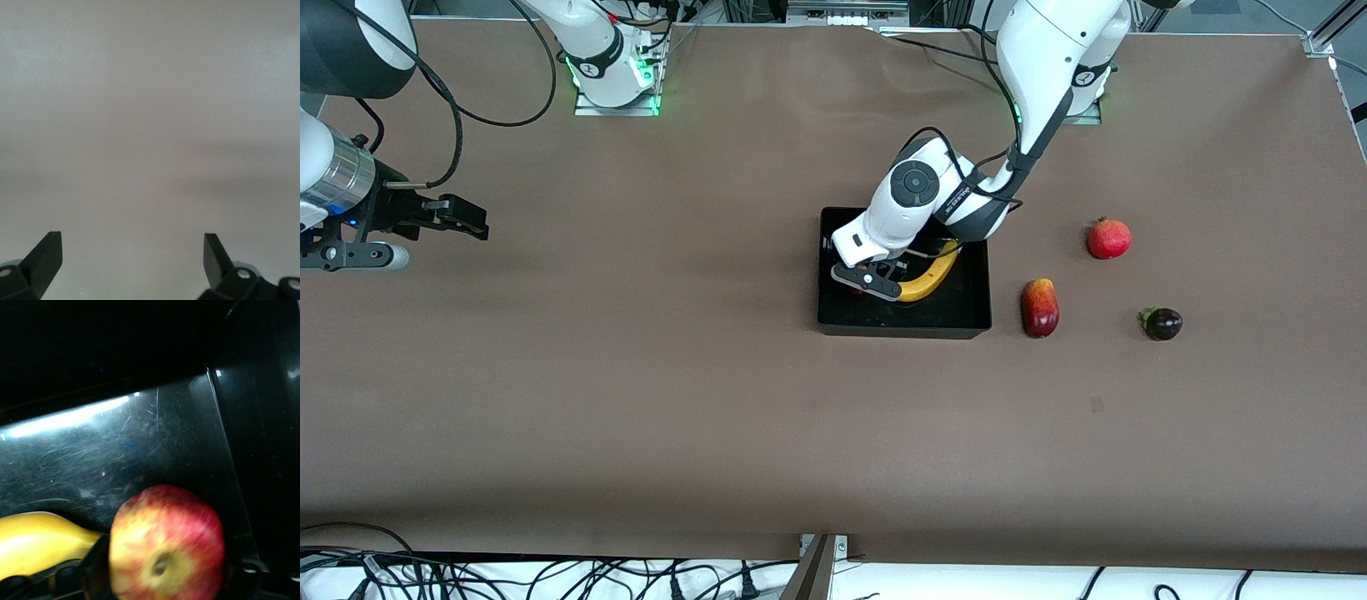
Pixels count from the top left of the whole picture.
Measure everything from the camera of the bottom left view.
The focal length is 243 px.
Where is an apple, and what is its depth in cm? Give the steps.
Location: (166, 543)
Endpoints: (110, 542), (224, 542)
Span in the image = 224 - 110 = 114 px
Actual span ≈ 6.0 cm
Distance from the camera = focal length × actual span / span in the image = 243 × 6.0 / 114 = 12.8 cm
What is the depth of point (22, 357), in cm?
10.9
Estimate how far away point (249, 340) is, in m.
0.123
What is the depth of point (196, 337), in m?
0.144
